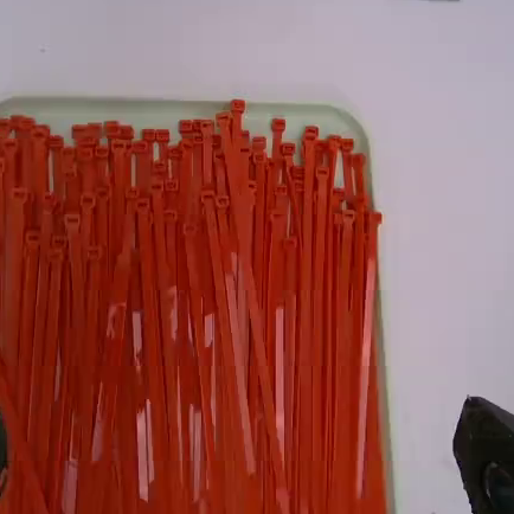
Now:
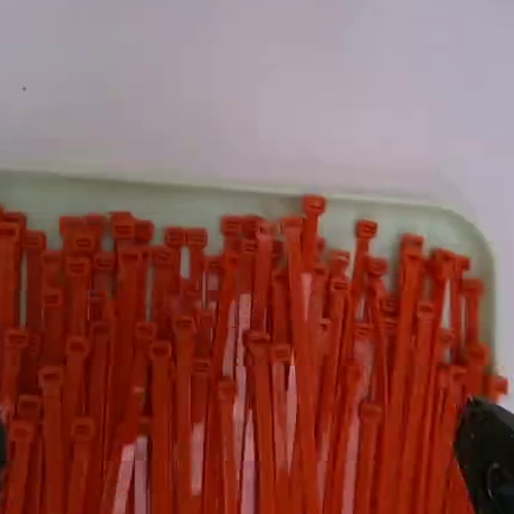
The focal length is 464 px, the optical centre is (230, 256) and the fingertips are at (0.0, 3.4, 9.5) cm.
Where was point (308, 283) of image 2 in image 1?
[237, 157]
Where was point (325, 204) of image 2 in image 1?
[245, 105]
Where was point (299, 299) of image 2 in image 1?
[232, 167]
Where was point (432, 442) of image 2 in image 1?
[335, 263]
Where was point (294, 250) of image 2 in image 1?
[226, 136]
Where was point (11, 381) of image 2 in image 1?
[47, 224]
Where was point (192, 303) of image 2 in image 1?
[161, 175]
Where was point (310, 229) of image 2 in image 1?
[237, 122]
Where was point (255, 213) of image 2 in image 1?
[201, 118]
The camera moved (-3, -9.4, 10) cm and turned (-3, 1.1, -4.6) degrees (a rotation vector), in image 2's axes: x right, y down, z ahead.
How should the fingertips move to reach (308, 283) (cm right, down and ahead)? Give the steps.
Same point in image 1: (237, 157)
Lens distortion: small
With the camera's turn undone = (237, 157) rotated by (3, -1.1, 4.6) degrees = (237, 132)
Disparity in y = 132 − 283 = -151 px
Pixels from centre = 132 − 256 = -124 px
Depth = (focal length × move down − pixels from centre × move ahead) / disparity = (464 × (-9.4) − (-124) × 10) / (-151) = (-4361.6 − (-1240)) / (-151) = -3121.6 / (-151) = 20.7 cm
Right of the camera = (x − centre x) × depth / focal length = (308 − 230) × 20.7 / 464 = 3.5 cm
Down from the camera = (y − centre y) × depth / focal length = (283 − 256) × 20.7 / 464 = 1.2 cm
From the fingertips = (right, down, depth) − fingertips = (3.5, 1.2, 20.7) − (0.0, 3.4, 9.5) = (3.5, -2.2, 11.2) cm
Between the fingers? no
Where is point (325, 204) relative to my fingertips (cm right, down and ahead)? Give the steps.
Same point in image 1: (245, 105)
Lens distortion: small
With the camera's turn undone = (245, 105) rotated by (3, -1.1, 4.6) degrees = (250, 79)
Disparity in y = 79 − 204 = -125 px
Pixels from centre = 79 − 256 = -177 px
Depth = (focal length × move down − pixels from centre × move ahead) / disparity = (464 × (-9.4) − (-177) × 10) / (-125) = (-4361.6 − (-1770)) / (-125) = -2591.6 / (-125) = 20.7 cm
Right of the camera = (x − centre x) × depth / focal length = (325 − 230) × 20.7 / 464 = 4.2 cm
Down from the camera = (y − centre y) × depth / focal length = (204 − 256) × 20.7 / 464 = -2.3 cm
From the fingertips = (right, down, depth) − fingertips = (4.2, -2.3, 20.7) − (0.0, 3.4, 9.5) = (4.2, -5.7, 11.2) cm
Between the fingers? no
